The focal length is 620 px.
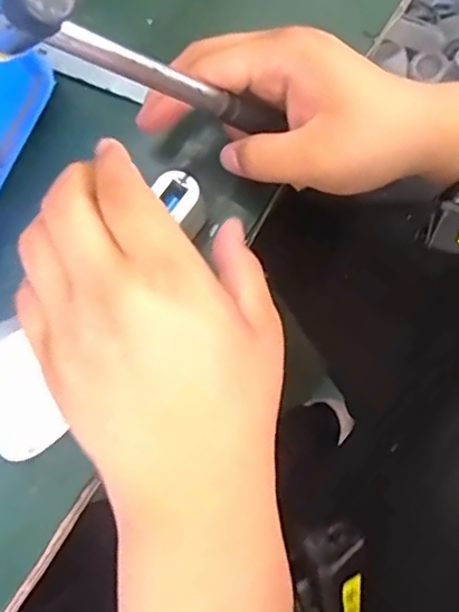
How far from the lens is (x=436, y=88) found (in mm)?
324

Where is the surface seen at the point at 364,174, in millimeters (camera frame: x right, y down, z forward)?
(71, -69, 311)

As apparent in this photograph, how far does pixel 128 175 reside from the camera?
26.9 centimetres

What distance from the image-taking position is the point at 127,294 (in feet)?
0.802

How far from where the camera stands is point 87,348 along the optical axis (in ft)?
0.820

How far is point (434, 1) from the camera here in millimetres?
938

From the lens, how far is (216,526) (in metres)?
0.255

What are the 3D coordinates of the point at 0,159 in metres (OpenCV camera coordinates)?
(-0.131, -0.088, 0.371)

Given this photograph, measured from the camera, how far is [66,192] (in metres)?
0.269

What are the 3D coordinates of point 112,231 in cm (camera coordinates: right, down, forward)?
(-4.6, -3.1, 25.4)

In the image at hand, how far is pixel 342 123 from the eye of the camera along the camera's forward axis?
0.298 metres

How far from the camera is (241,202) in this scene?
0.372 meters

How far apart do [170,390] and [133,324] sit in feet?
0.096
